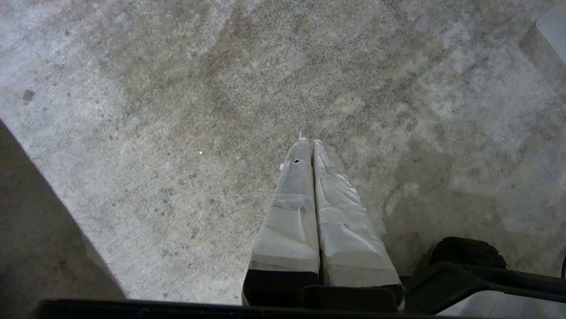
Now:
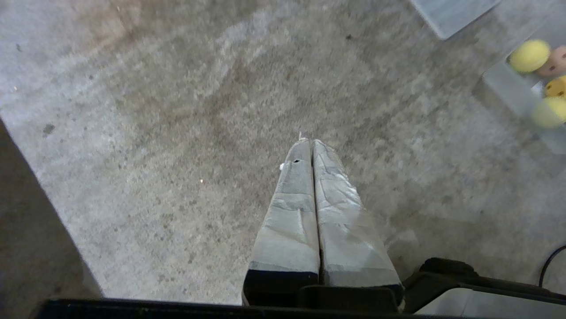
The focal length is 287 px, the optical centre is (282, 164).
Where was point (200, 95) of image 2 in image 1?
[194, 54]
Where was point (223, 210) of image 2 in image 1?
[225, 184]
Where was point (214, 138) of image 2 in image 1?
[212, 105]
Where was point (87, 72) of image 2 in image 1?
[62, 27]
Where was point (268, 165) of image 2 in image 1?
[274, 134]
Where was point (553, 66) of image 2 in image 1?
out of view
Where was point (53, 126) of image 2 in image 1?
[33, 93]
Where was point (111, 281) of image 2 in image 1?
[114, 255]
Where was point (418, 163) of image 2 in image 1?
[445, 131]
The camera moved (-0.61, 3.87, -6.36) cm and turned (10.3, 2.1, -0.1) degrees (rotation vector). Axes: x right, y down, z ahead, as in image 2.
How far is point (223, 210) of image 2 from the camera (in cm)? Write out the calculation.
Same point in image 1: (225, 184)
Lens distortion: small
With the camera's turn undone = (225, 184) rotated by (-10.3, -2.1, 0.1) degrees = (212, 237)
Shift in y = 237 - 210 = 27 px
Pixels from centre = 237 - 164 = 73 px
Depth = (focal length * move down - pixels from centre * move ahead) / shift = (287 * 3.87 - 73 * (-6.36)) / 27 = (1110.69 - (-464.28)) / 27 = 1574.97 / 27 = 58.3 cm
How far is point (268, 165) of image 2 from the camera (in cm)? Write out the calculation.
Same point in image 1: (274, 134)
Lens distortion: small
With the camera's turn undone = (274, 134) rotated by (-10.3, -2.1, 0.1) degrees = (263, 186)
Shift in y = 186 - 165 = 21 px
Pixels from centre = 186 - 164 = 22 px
Depth = (focal length * move down - pixels from centre * move ahead) / shift = (287 * 3.87 - 22 * (-6.36)) / 21 = (1110.69 - (-139.92)) / 21 = 1250.61 / 21 = 59.6 cm
